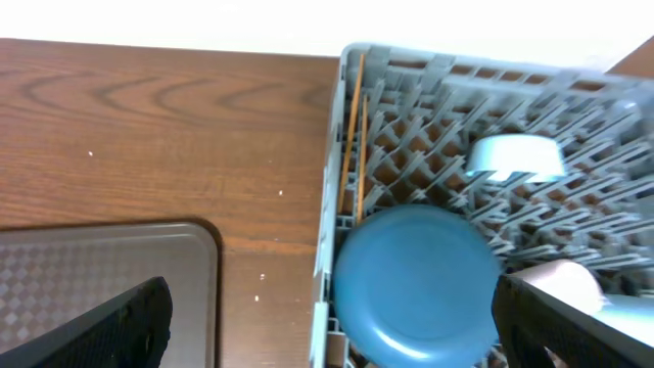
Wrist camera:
> what is distance of the chopsticks to the camera
497 millimetres or so.
> how wide the small light-blue bowl at 516,156 is?
Maybe 47 millimetres.
> How distant is the small light-blue bowl at 516,156 from the large dark-blue bowl at 414,286?
It comes to 198 millimetres.
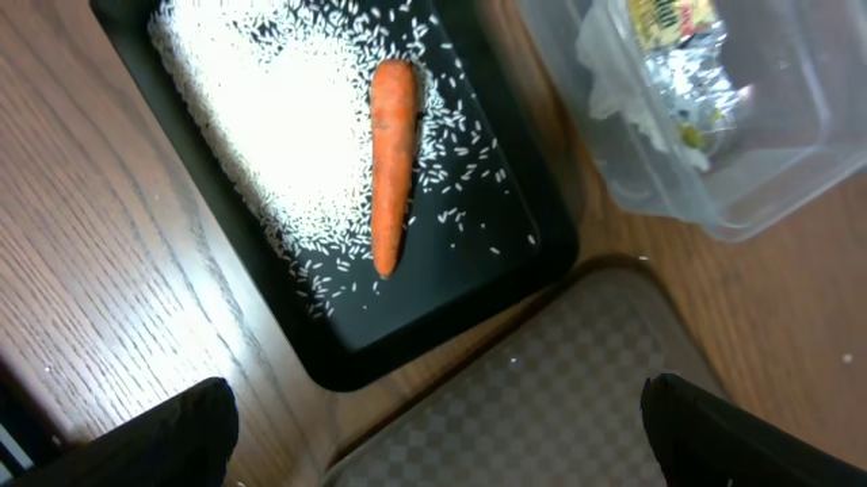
> what is distance of the black tray to the camera
303 millimetres or so.
> how wide the orange carrot is?
Maybe 23 millimetres.
> How distant is the orange carrot at 390,161 from the black tray at 447,311?
It comes to 109 millimetres.
